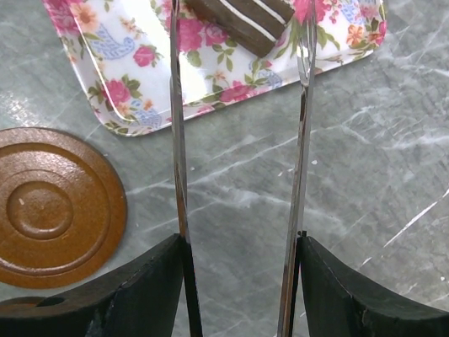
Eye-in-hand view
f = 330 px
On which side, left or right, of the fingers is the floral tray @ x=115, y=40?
left
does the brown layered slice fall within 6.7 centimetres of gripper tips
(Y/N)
N
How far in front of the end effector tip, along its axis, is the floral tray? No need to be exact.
14 centimetres
